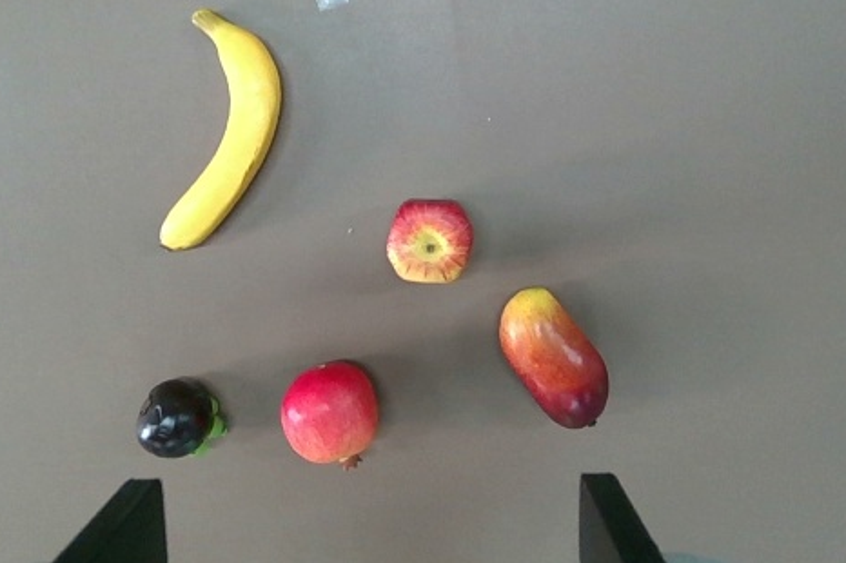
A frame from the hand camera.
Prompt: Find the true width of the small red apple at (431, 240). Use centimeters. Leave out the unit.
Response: 6.3

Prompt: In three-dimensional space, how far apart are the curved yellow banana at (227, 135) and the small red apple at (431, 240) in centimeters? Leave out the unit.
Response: 17.5

